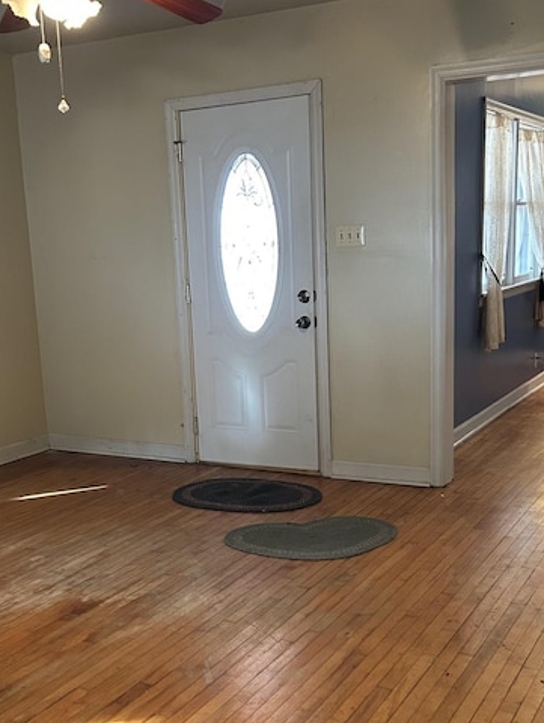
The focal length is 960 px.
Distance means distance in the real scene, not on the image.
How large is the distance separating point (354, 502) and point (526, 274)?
3612 millimetres

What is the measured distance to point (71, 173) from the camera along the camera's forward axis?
641 centimetres

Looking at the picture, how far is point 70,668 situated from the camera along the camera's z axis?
3294 mm

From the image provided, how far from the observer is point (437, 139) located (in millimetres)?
5264

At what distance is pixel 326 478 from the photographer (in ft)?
18.8

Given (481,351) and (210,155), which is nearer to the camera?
(210,155)

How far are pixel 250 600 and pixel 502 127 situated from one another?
4669mm

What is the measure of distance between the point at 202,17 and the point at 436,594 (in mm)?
2387

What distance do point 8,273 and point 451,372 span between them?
300 cm

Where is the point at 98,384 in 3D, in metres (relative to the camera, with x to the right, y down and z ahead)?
(-1.19, 0.16, 6.56)

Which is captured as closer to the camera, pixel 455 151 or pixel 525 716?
pixel 525 716

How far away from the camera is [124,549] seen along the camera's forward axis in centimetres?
457

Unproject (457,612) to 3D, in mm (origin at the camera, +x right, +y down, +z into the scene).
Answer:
(714, 967, 3682)

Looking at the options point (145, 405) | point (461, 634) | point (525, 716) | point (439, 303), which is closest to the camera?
point (525, 716)

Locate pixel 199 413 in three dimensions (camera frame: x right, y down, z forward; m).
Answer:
(-0.47, 0.34, 6.21)

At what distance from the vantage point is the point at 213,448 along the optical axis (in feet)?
20.3

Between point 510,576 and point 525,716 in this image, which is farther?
point 510,576

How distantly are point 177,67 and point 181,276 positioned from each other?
1234mm

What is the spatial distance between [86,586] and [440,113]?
3.06 m

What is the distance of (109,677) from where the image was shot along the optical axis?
3209 millimetres

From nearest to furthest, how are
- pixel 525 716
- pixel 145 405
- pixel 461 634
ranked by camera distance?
pixel 525 716
pixel 461 634
pixel 145 405

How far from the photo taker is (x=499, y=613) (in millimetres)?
3653

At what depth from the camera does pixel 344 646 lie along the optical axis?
134 inches
